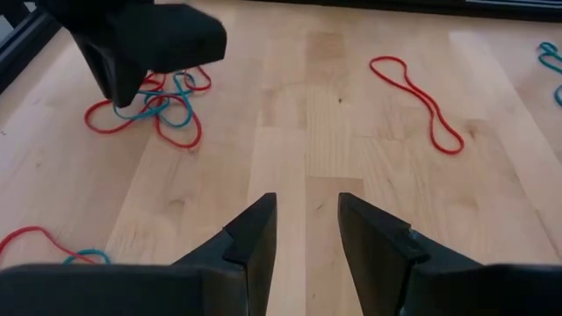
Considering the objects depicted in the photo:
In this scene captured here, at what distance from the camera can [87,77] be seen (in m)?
0.297

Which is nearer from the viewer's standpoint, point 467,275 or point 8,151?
point 467,275

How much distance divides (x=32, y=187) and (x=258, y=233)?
245 millimetres

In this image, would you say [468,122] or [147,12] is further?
[468,122]

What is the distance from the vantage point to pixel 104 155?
0.797 feet

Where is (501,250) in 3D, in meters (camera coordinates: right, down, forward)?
(0.163, 0.067, 0.210)

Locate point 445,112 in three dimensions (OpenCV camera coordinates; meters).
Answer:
(0.166, -0.049, 0.289)

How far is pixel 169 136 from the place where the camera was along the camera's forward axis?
25.8 cm

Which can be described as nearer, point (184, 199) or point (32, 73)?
point (184, 199)

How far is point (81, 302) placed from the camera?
3.6 centimetres

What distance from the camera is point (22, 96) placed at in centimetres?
27.8

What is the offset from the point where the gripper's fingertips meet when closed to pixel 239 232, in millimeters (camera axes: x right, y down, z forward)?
(-21, -1, -37)

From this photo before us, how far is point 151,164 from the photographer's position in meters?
0.240

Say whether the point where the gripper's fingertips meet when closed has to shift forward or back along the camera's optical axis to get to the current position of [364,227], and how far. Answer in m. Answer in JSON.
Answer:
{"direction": "back", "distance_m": 0.028}

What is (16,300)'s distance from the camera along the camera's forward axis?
1.40 inches

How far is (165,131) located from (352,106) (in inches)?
7.20

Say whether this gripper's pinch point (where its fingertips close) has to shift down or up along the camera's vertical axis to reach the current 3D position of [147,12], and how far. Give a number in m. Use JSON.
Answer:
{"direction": "up", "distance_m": 0.104}

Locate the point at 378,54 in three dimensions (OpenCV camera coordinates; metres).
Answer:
(0.113, -0.126, 0.338)

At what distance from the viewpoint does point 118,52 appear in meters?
0.200

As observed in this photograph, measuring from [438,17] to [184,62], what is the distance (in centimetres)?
37.7

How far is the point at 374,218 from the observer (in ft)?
0.268

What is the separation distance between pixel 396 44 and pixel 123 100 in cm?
31.2

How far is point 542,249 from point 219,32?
281mm

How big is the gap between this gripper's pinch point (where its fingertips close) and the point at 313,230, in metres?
0.110

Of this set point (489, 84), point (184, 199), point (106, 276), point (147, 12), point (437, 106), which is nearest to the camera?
point (106, 276)

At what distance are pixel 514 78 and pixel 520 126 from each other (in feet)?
0.258

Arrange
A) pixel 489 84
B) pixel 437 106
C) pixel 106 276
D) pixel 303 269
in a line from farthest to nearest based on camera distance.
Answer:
pixel 489 84
pixel 437 106
pixel 303 269
pixel 106 276
